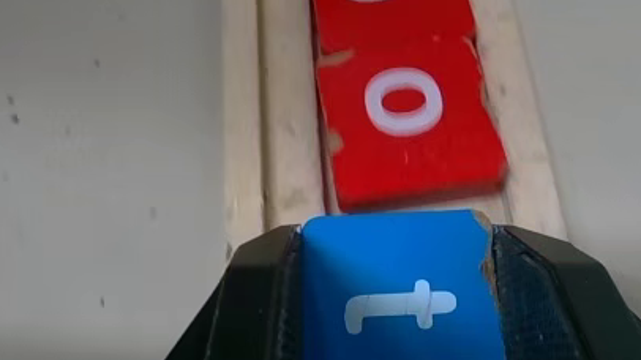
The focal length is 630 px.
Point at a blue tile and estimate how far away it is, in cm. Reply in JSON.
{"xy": [400, 311], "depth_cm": 9.2}
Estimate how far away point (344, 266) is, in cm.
9.5
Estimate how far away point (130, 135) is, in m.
0.12
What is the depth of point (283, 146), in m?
0.12
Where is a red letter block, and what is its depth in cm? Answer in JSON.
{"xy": [406, 119], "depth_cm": 11.2}
